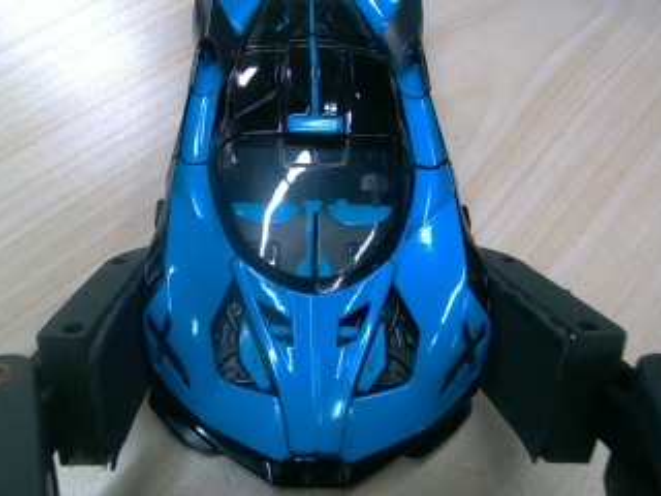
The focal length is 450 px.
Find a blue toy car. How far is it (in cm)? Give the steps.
Pixel: (317, 296)
Endpoints: (153, 242), (471, 242)
Apparent size = 471 - 153 = 318 px
True size ~ 5.9 cm
Depth = focal length * true size / apparent size = 450 * 5.9 / 318 = 8.3 cm
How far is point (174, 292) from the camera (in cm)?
7.8
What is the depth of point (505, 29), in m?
0.168
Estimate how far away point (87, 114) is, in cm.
14.4
